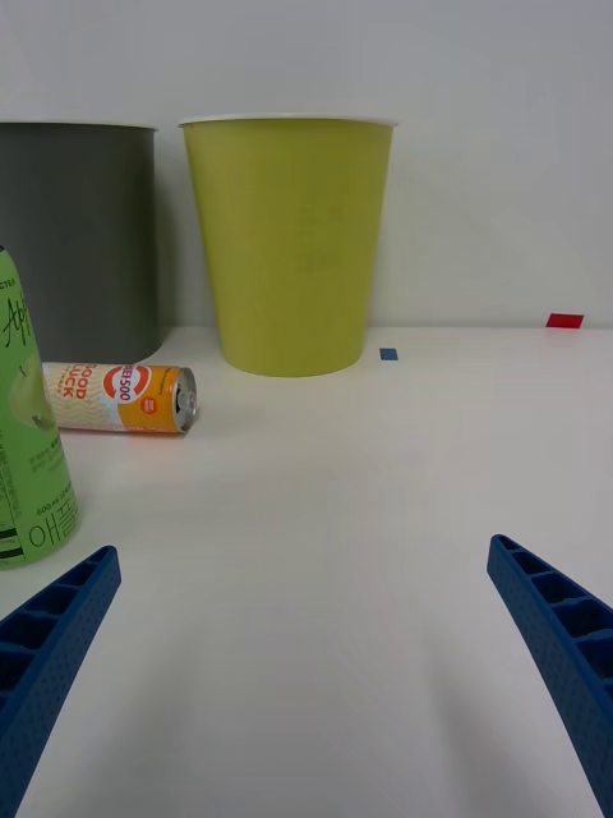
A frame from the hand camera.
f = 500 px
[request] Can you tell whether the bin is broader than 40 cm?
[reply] No.
